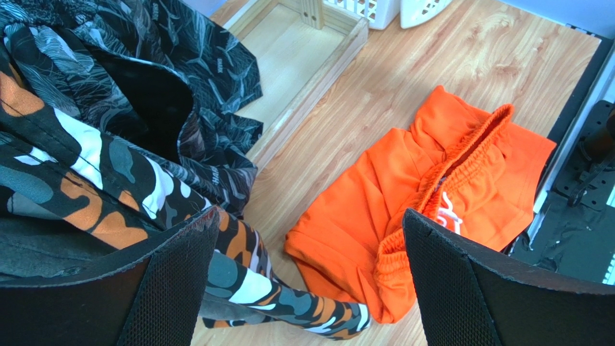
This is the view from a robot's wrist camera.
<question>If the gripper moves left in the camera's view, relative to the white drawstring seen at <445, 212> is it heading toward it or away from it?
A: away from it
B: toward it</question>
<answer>A: away from it</answer>
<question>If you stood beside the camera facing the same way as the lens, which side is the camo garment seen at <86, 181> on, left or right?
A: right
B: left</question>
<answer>B: left</answer>
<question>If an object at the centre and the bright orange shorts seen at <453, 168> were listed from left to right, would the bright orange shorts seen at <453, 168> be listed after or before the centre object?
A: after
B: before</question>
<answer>A: after</answer>
